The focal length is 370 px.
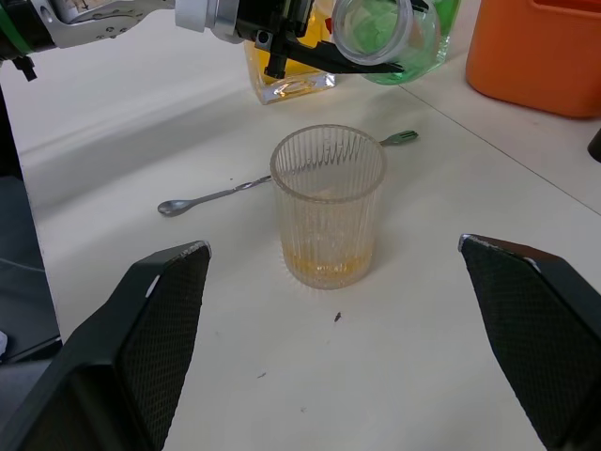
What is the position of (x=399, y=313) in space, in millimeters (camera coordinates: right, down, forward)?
(69, 62, 253)

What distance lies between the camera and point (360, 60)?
0.928 feet

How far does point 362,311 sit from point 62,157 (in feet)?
1.075

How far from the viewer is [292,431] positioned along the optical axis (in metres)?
0.207

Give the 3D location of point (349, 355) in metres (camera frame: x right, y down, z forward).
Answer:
(0.032, 0.084, 0.235)

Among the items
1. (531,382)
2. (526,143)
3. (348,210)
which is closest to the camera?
(531,382)

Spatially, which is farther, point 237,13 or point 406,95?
point 406,95

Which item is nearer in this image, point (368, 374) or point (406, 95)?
point (368, 374)

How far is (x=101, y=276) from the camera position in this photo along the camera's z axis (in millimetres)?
277

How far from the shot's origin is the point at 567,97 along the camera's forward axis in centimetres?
35.9

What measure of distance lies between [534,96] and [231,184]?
32.2 centimetres

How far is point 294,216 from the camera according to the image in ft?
0.719

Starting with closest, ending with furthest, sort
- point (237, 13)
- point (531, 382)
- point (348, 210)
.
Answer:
point (531, 382) → point (348, 210) → point (237, 13)

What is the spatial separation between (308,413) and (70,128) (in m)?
0.378

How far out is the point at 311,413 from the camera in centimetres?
21.3

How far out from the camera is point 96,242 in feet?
0.976

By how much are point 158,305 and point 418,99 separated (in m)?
0.408

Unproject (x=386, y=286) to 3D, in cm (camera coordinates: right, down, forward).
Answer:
(6.3, 4.5, 26.7)

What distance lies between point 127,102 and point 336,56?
259mm

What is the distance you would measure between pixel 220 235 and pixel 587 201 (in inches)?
12.16

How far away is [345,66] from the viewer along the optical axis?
0.309 meters

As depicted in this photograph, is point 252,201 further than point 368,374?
Yes

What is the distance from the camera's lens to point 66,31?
0.930ft
